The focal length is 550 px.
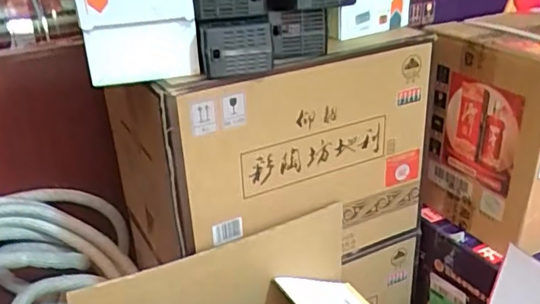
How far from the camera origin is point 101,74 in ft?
1.866

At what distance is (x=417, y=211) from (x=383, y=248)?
3.13 inches

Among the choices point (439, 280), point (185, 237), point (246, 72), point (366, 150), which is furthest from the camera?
point (439, 280)

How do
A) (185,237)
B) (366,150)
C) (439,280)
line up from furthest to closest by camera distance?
(439,280) → (366,150) → (185,237)

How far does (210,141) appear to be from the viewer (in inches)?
24.28

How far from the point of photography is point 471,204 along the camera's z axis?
81.5cm

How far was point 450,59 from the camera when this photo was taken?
0.764 m

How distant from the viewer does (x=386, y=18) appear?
2.544 feet

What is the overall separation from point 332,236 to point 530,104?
0.312 metres

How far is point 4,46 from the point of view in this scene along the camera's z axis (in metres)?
0.812

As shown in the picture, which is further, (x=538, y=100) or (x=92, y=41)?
(x=538, y=100)

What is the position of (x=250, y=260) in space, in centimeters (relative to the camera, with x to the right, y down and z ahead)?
(-2.5, 14.1, 70.7)

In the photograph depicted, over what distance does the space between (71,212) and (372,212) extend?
52.6 centimetres

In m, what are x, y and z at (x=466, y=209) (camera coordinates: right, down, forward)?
(0.299, 0.088, 0.827)

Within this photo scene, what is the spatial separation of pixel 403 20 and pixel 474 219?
0.315 meters

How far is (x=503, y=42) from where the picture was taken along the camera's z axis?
714 mm

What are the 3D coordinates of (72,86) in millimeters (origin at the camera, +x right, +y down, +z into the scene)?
(-318, -105, 885)

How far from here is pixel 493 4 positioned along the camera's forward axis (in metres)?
0.882

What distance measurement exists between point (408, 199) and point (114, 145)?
47.2cm

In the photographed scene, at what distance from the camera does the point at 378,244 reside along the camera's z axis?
0.850 meters

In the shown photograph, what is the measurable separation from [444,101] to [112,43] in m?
0.496
